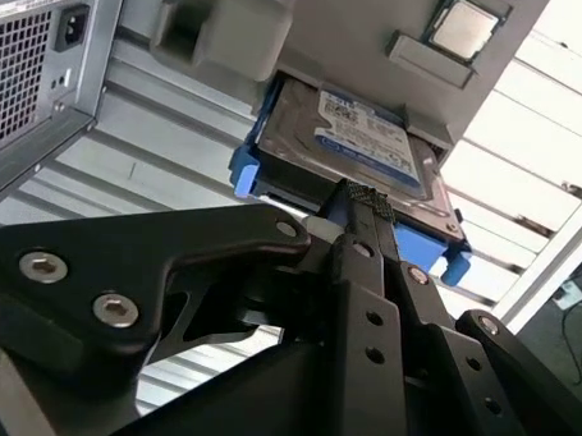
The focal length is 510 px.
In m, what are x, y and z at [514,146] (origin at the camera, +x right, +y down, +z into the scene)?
(0.163, -0.052, 0.362)

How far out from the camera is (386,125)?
12.44 inches

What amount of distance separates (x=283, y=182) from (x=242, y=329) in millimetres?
120

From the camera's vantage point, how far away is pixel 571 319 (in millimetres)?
1428

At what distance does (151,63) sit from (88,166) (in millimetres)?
101

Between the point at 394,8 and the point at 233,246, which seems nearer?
the point at 233,246

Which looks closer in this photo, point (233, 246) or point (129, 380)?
point (129, 380)

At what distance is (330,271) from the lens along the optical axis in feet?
0.366

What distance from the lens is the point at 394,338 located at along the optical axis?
0.292ft

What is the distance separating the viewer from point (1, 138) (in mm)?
288

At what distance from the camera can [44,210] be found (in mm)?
431

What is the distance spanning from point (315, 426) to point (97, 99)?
13.64 inches

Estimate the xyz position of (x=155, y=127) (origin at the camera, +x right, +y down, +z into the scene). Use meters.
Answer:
(-0.099, -0.066, 0.383)

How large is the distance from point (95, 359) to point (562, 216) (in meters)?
0.397

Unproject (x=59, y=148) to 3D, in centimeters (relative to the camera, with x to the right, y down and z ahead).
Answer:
(-14.6, -4.4, 33.2)

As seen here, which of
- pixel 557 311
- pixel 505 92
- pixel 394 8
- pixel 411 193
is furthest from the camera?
pixel 557 311

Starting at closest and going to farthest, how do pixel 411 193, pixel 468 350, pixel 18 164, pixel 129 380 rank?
pixel 129 380, pixel 468 350, pixel 411 193, pixel 18 164

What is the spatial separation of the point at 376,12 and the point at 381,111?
0.201 ft

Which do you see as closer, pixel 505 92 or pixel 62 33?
pixel 62 33

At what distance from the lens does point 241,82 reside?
353 mm

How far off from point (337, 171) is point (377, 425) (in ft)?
0.537

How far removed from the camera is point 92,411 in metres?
0.069

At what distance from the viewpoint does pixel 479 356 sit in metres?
0.094
